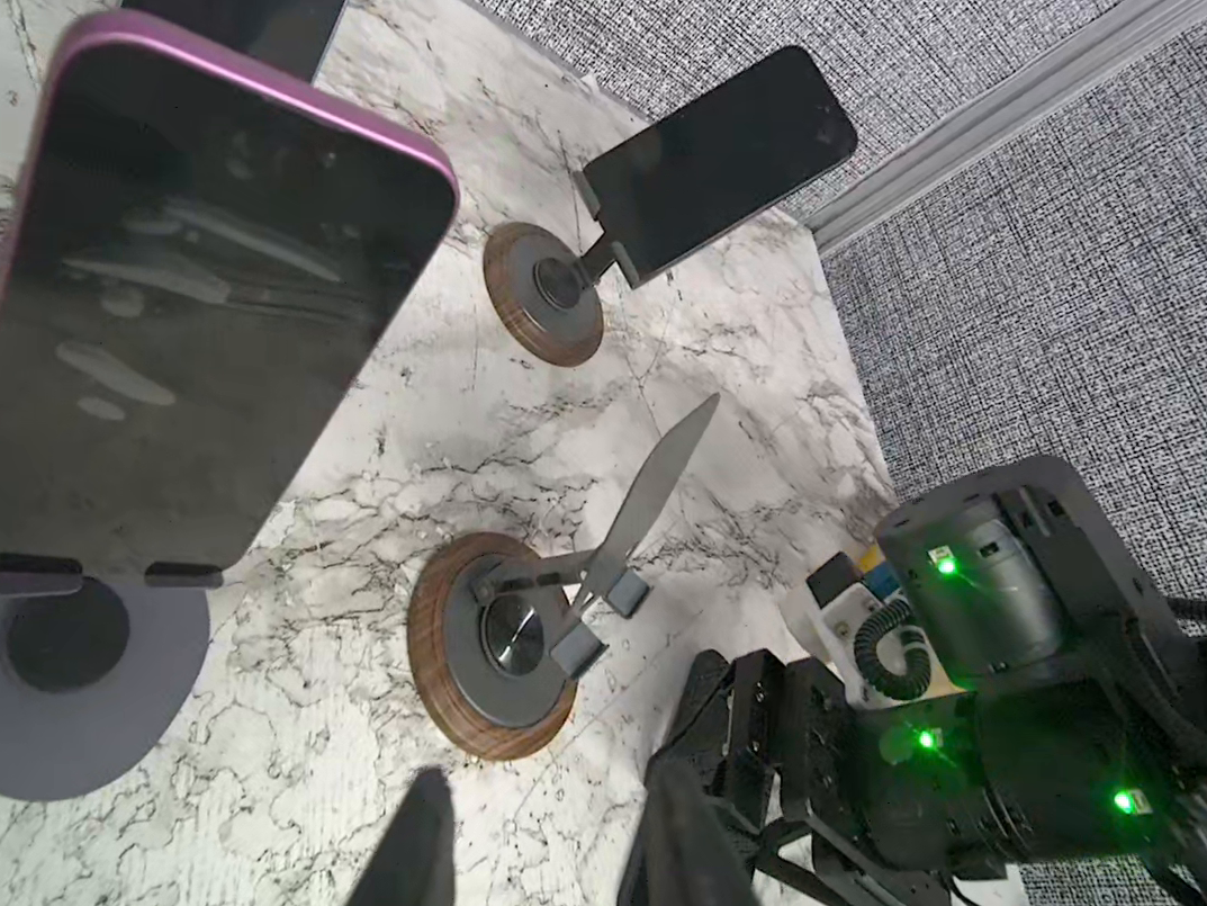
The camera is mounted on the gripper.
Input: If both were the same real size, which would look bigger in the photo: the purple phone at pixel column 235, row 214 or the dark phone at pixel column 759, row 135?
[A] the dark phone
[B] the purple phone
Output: B
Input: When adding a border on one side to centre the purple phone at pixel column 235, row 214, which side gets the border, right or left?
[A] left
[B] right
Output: A
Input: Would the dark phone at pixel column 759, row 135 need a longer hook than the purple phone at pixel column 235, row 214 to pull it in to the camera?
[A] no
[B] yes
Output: B
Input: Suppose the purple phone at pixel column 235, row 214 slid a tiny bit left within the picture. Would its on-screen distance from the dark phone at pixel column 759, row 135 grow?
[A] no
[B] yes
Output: B
